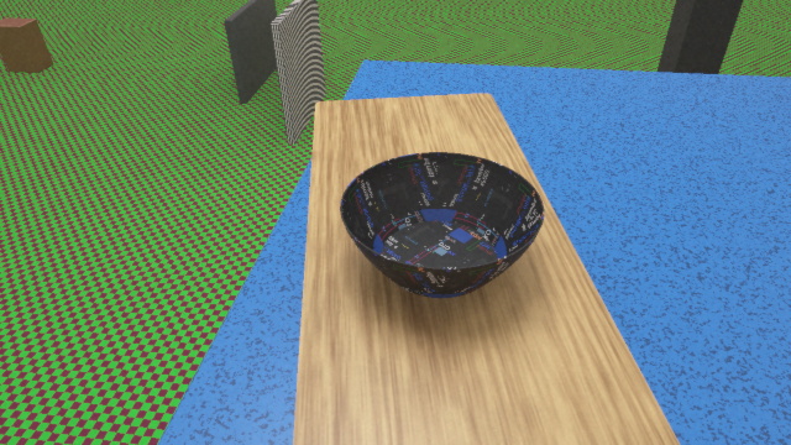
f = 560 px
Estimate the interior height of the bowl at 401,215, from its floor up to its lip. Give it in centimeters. Roughly 6 centimeters
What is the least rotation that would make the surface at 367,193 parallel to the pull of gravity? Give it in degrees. Roughly 25°
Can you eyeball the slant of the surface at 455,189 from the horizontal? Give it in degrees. Roughly 60°
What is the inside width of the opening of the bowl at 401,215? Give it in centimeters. Roughly 16 centimeters
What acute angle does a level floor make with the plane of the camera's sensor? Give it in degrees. Roughly 53°
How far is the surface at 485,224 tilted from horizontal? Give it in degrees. Roughly 55°
